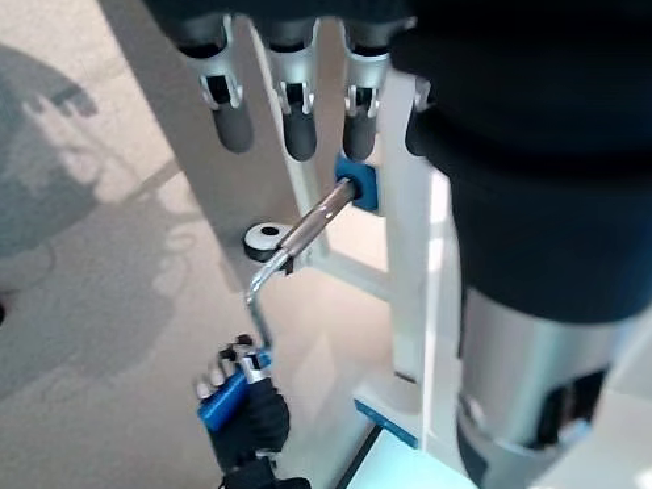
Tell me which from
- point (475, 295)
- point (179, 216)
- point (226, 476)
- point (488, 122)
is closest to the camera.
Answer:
point (488, 122)

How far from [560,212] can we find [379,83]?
0.390ft

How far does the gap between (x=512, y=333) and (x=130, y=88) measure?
0.70 m

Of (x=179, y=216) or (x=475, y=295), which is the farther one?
(x=179, y=216)

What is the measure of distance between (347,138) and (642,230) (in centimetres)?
15.7

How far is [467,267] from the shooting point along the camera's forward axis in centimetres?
9.0

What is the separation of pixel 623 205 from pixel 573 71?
0.073ft

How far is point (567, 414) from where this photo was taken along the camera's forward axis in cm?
9.4

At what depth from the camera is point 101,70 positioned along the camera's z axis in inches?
24.43

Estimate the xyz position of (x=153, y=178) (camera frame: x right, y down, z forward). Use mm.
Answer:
(-289, -109, 724)

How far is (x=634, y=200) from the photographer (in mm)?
63

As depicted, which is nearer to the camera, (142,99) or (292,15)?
(292,15)

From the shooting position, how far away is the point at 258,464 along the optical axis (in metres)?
0.39

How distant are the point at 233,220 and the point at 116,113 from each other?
0.970 feet

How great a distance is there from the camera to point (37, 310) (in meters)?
0.65

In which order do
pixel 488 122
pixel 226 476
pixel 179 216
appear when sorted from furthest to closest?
pixel 179 216 → pixel 226 476 → pixel 488 122

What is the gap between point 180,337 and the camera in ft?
2.90

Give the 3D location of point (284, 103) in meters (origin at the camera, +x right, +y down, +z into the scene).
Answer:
(-0.017, -0.059, 0.182)

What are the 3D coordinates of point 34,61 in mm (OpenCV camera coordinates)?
(-364, -227, 562)

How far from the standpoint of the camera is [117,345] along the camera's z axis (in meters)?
0.78

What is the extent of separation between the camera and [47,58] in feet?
1.87

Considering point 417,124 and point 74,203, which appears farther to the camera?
point 74,203

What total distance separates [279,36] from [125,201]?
0.63m
